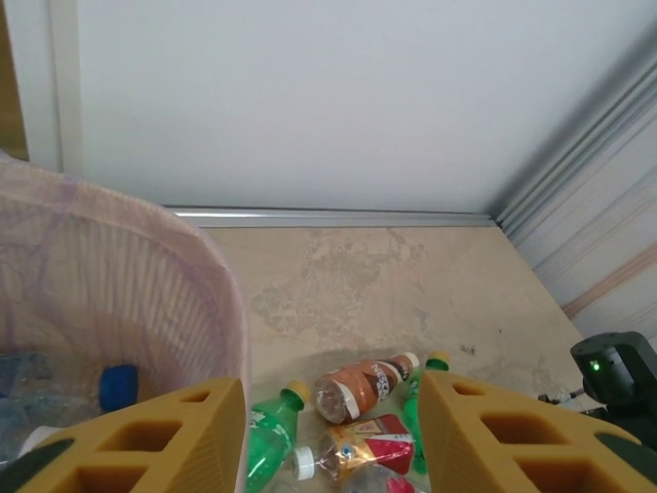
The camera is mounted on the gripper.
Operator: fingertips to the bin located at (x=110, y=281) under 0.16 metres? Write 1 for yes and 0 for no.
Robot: 0
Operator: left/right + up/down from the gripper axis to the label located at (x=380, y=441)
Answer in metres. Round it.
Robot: It's 0.06 metres right and 0.30 metres down.
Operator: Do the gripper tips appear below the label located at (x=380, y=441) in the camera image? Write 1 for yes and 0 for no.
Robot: 0.
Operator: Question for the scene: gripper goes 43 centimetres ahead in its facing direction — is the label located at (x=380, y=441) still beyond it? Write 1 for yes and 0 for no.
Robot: 0
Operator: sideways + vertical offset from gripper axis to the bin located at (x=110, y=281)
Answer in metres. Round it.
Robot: You'd move 0.13 metres left and 0.06 metres down.
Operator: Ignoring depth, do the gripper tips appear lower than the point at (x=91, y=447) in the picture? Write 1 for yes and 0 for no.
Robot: 0.
